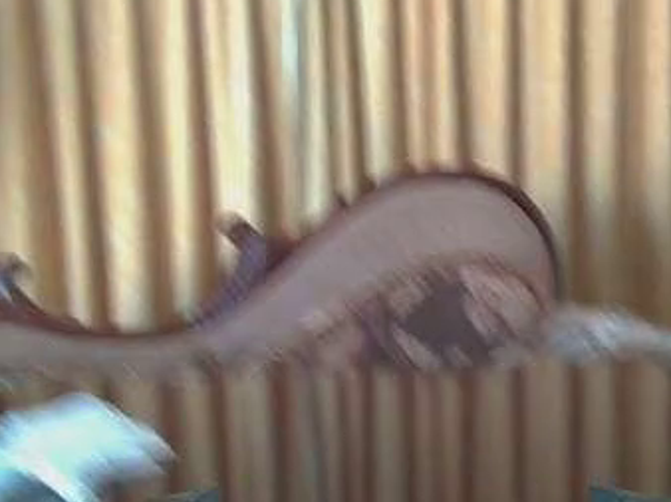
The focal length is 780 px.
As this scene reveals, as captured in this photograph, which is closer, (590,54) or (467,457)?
(467,457)

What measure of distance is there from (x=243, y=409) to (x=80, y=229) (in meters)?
2.005

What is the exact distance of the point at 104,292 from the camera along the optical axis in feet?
8.171

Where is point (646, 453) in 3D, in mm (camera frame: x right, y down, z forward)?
(199, 130, 479)

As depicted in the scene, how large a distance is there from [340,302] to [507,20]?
1.278 m

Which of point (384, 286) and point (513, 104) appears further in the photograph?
point (513, 104)

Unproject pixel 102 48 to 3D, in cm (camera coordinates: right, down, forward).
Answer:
(-70.5, -61.0, 244.8)

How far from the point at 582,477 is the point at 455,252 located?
1.301 m

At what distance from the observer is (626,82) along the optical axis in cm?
253.6

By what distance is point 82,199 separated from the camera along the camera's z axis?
246.7cm

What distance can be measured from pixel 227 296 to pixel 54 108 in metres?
0.949

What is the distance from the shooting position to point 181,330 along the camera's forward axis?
1918mm

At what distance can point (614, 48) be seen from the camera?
252.4 cm

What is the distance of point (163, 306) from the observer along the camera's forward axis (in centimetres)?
247.5

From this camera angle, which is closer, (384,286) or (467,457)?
(467,457)

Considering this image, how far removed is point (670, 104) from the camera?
2.533 meters

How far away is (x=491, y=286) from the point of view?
1682 mm

